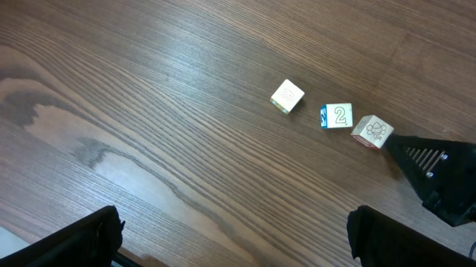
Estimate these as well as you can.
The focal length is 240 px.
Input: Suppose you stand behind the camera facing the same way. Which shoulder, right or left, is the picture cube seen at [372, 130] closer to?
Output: right
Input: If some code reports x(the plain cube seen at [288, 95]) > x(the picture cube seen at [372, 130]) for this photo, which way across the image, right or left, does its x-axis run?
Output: left
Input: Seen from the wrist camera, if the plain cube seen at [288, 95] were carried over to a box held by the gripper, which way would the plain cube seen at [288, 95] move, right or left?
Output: left
